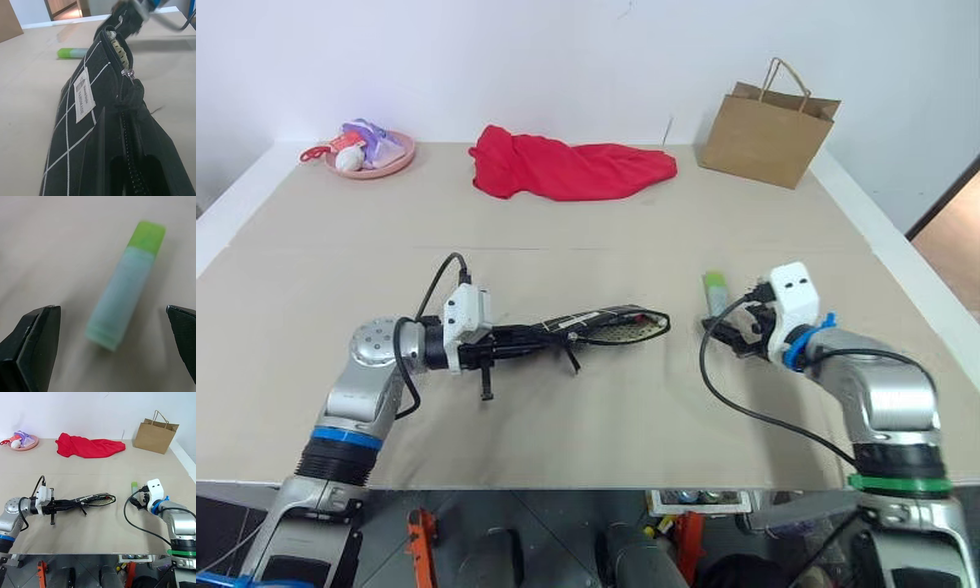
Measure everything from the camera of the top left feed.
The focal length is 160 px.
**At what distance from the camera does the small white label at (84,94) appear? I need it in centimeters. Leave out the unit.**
14.6

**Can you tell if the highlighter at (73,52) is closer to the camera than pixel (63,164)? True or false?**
false

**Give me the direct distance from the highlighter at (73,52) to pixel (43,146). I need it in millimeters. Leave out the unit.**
232

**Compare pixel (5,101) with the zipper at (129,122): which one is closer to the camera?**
zipper at (129,122)

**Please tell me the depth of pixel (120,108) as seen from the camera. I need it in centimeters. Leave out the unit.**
7.7

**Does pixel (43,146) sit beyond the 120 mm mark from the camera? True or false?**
true

